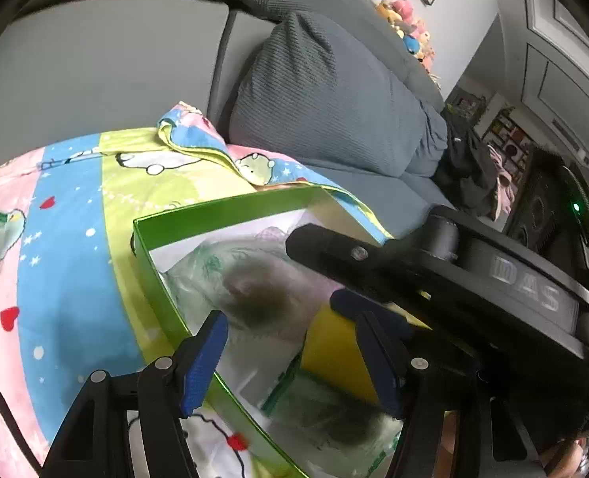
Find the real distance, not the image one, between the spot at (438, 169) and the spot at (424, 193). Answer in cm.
roughly 39.5 cm
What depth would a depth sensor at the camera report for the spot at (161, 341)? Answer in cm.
roughly 15.5 cm
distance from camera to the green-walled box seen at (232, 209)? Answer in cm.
roughly 20.3 cm
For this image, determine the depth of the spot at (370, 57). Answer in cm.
roughly 45.3 cm
